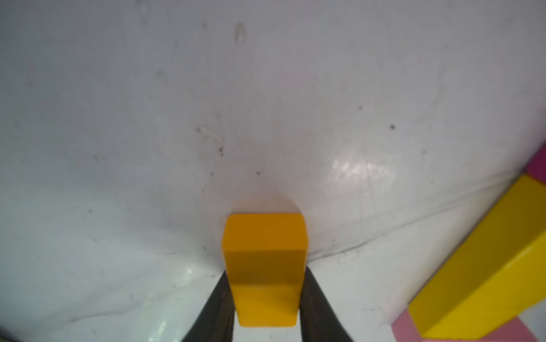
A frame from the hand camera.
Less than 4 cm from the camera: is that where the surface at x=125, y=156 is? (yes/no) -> No.
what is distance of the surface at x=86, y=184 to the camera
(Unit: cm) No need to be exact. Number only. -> 7
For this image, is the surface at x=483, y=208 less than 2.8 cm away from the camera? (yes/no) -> No.
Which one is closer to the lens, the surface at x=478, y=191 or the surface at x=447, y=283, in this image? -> surface at x=478, y=191
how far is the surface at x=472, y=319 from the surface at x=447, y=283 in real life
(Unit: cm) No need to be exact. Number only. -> 2
